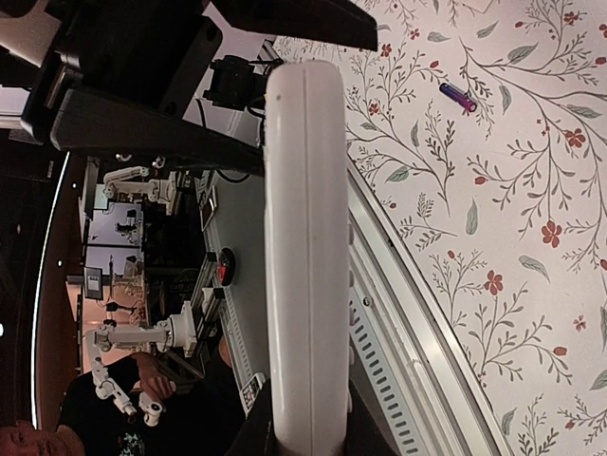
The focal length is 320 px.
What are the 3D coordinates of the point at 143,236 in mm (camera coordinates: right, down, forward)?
(-1881, 113, 3453)

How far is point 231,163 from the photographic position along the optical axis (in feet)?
0.291

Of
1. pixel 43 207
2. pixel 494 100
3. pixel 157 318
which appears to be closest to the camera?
pixel 494 100

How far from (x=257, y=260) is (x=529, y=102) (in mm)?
515

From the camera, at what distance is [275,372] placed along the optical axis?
61 mm

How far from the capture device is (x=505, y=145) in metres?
0.225

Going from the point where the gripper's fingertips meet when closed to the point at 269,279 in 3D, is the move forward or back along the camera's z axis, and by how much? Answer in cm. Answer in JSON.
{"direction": "back", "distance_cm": 3.2}

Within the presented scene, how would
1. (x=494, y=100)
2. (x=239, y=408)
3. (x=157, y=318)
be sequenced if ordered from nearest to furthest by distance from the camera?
(x=494, y=100), (x=239, y=408), (x=157, y=318)

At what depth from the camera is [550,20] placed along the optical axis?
17.5 centimetres

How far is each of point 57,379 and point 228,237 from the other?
4.279 meters

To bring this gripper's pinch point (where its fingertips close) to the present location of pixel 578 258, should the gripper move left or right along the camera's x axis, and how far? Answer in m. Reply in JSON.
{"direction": "right", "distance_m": 0.191}

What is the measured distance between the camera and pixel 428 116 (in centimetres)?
29.5

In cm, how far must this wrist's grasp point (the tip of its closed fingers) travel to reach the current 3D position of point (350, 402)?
2.1

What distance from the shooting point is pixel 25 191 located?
327.1cm

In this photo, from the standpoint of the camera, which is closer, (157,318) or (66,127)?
(66,127)

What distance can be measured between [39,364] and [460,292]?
474.5 cm

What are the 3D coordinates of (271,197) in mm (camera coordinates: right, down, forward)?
(-6, -5, 60)

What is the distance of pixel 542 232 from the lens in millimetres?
197

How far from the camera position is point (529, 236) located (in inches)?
8.13

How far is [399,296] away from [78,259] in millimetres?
4686

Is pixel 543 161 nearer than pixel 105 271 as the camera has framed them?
Yes

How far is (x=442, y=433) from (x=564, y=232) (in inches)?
8.37

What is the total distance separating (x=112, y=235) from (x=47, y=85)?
4.075 m

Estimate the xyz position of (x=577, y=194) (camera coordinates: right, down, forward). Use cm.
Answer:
(19.4, -2.3, 17.4)

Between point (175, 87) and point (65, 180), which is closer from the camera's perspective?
point (175, 87)

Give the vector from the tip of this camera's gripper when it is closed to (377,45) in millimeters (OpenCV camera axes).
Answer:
(23, -115, 5)

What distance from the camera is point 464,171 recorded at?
10.25 inches
